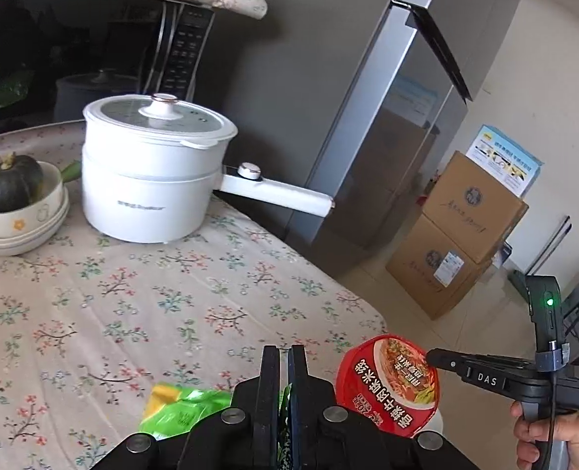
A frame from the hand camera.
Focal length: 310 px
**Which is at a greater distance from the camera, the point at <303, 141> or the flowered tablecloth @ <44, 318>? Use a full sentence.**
When the point at <303, 141> and the flowered tablecloth @ <44, 318> are compared by camera distance, the farther is the point at <303, 141>.

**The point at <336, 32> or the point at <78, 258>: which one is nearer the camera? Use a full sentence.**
Between the point at <336, 32> and the point at <78, 258>, the one closer to the camera is the point at <78, 258>.

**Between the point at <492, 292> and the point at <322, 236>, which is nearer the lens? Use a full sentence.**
For the point at <322, 236> versus the point at <492, 292>, closer to the camera is the point at <322, 236>.

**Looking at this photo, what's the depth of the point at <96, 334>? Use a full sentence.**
Looking through the camera, the point at <96, 334> is about 27.5 centimetres away.

